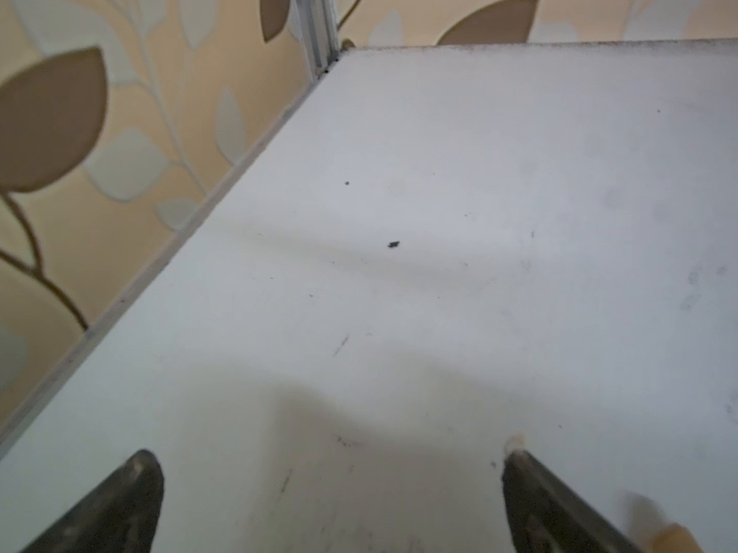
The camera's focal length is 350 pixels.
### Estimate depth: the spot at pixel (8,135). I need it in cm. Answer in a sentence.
I'd estimate 18.7 centimetres.

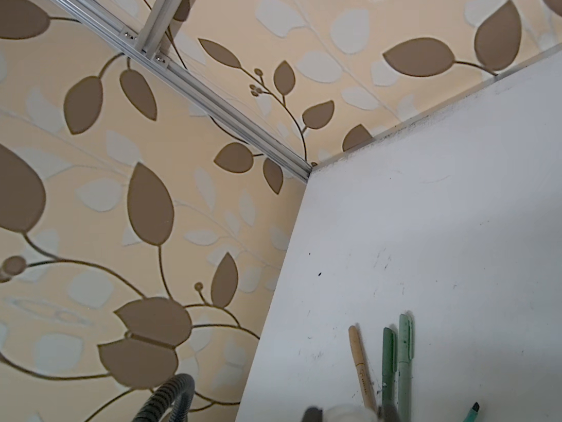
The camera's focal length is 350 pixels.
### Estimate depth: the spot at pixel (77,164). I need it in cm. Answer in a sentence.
I'd estimate 68.9 centimetres.

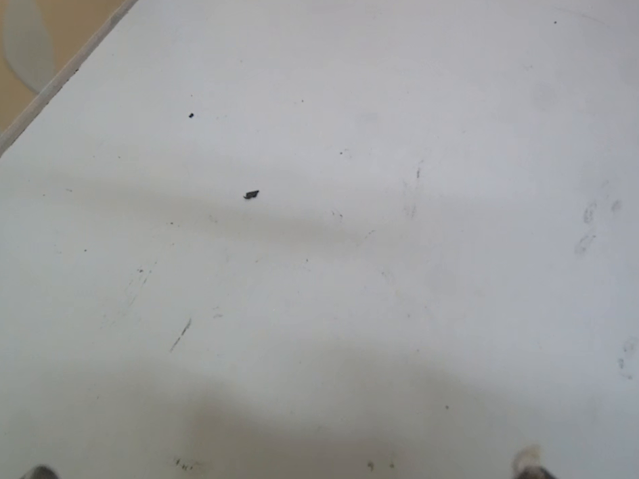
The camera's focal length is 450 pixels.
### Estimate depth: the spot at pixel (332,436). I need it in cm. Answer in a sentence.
I'd estimate 15.1 centimetres.

